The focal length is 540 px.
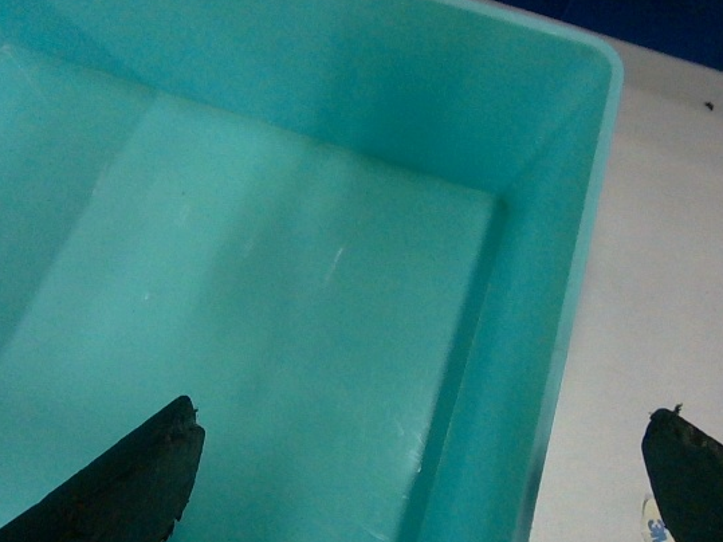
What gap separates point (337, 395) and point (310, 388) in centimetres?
1.2

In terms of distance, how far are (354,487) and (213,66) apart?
208mm

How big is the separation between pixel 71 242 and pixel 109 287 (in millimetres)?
32

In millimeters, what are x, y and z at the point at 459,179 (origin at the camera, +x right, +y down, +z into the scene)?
(50, -47, 274)

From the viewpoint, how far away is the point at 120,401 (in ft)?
0.758

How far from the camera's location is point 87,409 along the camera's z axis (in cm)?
22.9

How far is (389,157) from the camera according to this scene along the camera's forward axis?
10.96 inches

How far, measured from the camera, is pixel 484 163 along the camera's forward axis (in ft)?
0.845

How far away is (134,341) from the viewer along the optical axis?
0.792 feet

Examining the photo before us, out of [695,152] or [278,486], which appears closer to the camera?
[278,486]

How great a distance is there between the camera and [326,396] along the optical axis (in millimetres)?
234

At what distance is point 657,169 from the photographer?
29.1 centimetres

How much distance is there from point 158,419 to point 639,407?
0.730 ft

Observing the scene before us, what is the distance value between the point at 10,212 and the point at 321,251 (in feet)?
0.502

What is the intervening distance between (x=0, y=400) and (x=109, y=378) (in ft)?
0.150

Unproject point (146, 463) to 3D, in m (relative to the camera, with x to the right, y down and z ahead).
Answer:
(-0.032, 0.029, 0.080)

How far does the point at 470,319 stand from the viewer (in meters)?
0.249

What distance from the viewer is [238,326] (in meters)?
0.245

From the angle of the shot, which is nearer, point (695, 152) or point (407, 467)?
point (407, 467)

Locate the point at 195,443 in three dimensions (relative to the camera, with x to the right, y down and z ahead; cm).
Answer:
(-3.1, 3.2, 9.9)
